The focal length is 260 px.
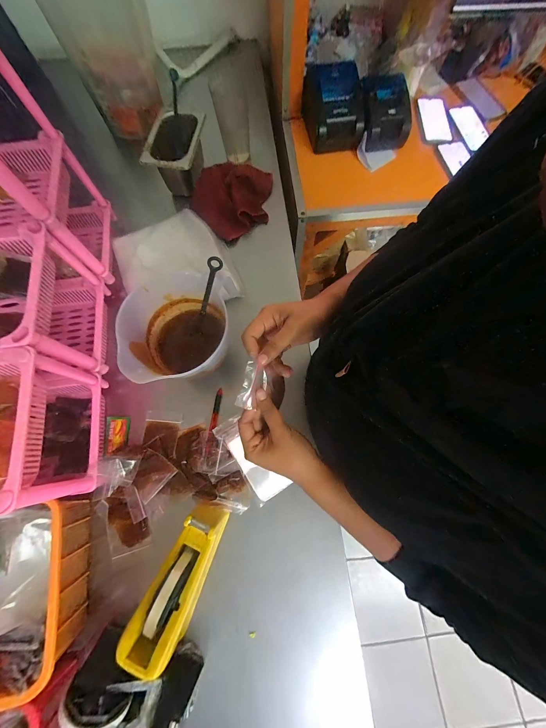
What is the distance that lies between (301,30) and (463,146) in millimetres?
505

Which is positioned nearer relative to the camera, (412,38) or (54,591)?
(54,591)

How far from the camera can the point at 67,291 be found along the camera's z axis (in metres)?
0.55

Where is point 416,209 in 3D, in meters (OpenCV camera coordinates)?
(0.357, -0.383, 0.651)

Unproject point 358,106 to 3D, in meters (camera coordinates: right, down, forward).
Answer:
(0.218, -0.654, 0.665)

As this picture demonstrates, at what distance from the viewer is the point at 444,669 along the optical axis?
126.8cm

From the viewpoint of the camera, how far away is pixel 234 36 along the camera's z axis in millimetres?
826

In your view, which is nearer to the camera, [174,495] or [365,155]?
[174,495]

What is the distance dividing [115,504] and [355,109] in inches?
40.94

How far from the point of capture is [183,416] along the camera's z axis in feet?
1.69

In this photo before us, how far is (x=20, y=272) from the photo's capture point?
41.2cm

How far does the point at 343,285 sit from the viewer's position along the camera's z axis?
0.34 m

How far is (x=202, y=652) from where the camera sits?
0.41m

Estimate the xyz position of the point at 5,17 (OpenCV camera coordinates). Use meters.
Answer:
(-0.901, -1.170, 0.884)

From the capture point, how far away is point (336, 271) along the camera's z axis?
1.14 m

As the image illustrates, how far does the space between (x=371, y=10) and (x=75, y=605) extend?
156.6 centimetres

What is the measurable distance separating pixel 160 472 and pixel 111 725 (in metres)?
0.29

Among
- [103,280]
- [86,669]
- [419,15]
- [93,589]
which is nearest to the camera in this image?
[86,669]

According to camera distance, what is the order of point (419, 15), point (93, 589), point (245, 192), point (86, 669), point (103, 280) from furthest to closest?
1. point (419, 15)
2. point (245, 192)
3. point (103, 280)
4. point (93, 589)
5. point (86, 669)

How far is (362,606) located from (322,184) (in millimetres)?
1691

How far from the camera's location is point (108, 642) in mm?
391

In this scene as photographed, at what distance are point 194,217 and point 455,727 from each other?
2.12 metres

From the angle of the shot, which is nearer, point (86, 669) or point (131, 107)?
point (86, 669)
